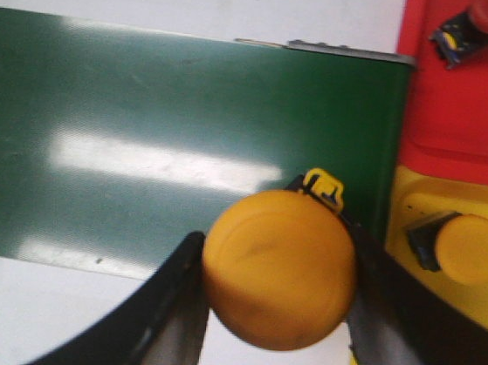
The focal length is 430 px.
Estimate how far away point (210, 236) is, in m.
0.10
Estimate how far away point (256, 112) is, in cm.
25.7
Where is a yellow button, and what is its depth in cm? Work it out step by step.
Pixel: (471, 245)
Edge pixels: (471, 214), (471, 284)
Apparent size = 284 - 214 = 70 px
True size ~ 3.7 cm
Depth = focal length * true size / apparent size = 430 * 3.7 / 70 = 22.7 cm
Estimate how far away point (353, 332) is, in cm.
10.4
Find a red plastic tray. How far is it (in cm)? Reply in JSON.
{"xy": [479, 118], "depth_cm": 31.7}
